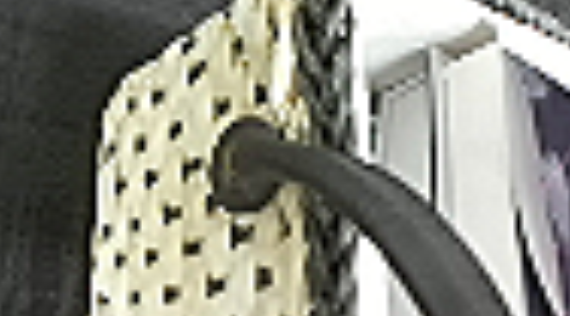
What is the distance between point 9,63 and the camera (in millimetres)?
427

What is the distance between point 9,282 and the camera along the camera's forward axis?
41.3 cm

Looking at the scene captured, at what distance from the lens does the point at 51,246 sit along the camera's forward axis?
43.2cm

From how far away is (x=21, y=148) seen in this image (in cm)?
42.6

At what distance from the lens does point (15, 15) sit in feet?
1.417

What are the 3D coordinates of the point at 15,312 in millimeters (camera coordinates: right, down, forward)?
(-191, 111, 413)

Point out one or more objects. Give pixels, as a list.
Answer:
- dark loop handle (378,240)
- basket (203,258)

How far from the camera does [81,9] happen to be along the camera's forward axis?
464mm

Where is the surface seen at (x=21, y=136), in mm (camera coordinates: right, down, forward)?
(-193, -16, 427)

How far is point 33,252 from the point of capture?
42.4cm

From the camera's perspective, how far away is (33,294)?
42.1cm
